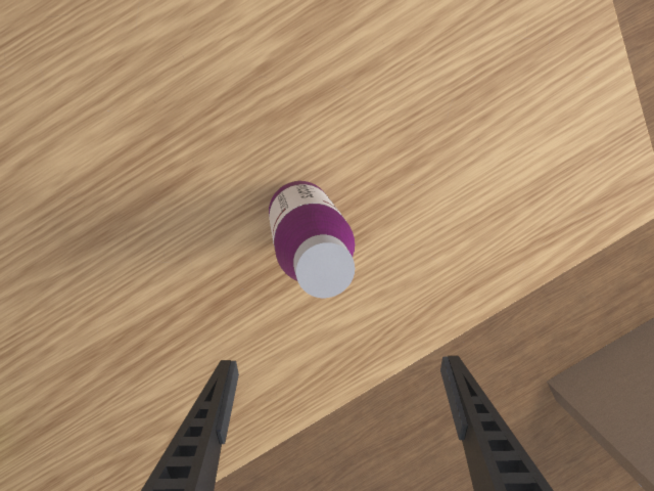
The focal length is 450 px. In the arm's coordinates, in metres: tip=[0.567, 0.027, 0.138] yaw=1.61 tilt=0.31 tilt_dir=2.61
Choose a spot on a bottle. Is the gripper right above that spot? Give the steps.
Bottle: at (312, 239)
Spot straight below the gripper: (305, 265)
Error right in the image: about 0.005 m
Error up in the image: about 0.010 m
Image right, in the arm's axes = (cos(yaw), sin(yaw)) = (cos(1.61), sin(1.61)) = (-0.039, 0.999)
Image up, in the arm's axes = (-sin(yaw), cos(yaw)) = (-0.999, -0.039)
Move = error right * image right + error up * image up = 0.005 * (-0.039, 0.999) + 0.010 * (-0.999, -0.039) = (-0.010, 0.005) m
Goal = tip + move = (0.567, 0.027) + (-0.010, 0.005) = (0.557, 0.032) m
Distance to move = sqrt((-0.010)^2 + 0.005^2) = 0.011 m
Lined up (within 0.02 m)? 0.011 < 0.02, so yes
